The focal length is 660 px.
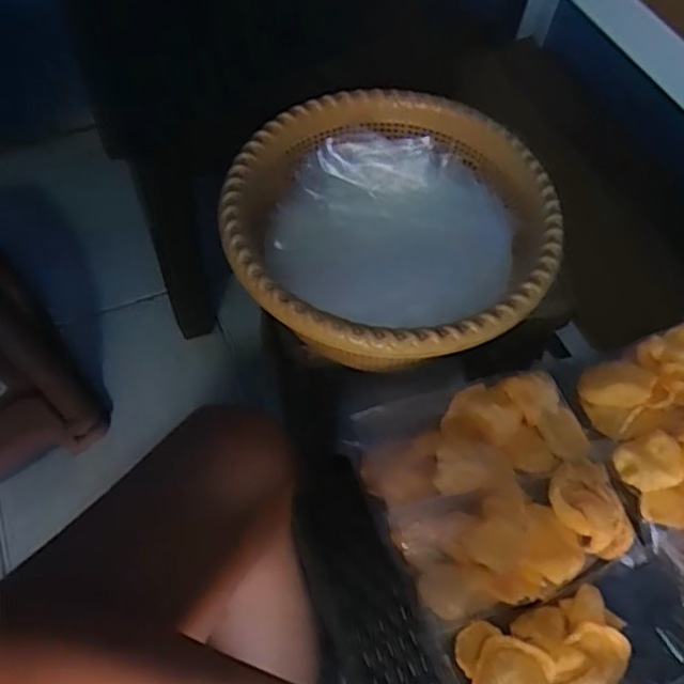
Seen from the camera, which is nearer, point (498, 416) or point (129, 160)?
point (498, 416)

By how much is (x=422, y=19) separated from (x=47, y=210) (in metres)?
0.810

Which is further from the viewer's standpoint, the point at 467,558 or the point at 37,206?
the point at 37,206

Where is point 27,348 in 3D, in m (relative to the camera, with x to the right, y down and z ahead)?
(-0.389, 0.009, 0.817)

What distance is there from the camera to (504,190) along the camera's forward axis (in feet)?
1.851

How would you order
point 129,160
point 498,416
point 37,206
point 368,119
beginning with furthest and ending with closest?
point 37,206
point 129,160
point 368,119
point 498,416

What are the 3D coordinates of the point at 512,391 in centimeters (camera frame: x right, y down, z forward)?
(13.4, 3.9, 51.9)

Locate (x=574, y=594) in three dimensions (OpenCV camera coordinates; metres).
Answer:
(0.168, 0.183, 0.478)

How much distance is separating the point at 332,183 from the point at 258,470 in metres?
0.274

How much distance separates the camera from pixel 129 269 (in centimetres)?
143.4

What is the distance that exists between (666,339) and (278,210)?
0.347 meters

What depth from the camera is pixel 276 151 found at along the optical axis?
0.562 m

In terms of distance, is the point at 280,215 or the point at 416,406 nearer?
the point at 416,406

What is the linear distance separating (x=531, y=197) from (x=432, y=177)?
0.102 meters

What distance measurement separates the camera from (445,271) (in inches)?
22.32

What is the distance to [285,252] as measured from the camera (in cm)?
58.7

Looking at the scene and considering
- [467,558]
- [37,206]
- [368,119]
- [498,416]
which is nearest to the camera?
[467,558]

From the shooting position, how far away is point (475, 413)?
20.07 inches

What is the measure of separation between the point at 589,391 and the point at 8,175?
1.196 meters

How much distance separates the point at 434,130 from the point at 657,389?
29.0 centimetres

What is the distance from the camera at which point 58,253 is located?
4.665ft

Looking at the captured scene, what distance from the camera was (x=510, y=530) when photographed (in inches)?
18.18

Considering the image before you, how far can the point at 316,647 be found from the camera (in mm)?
588
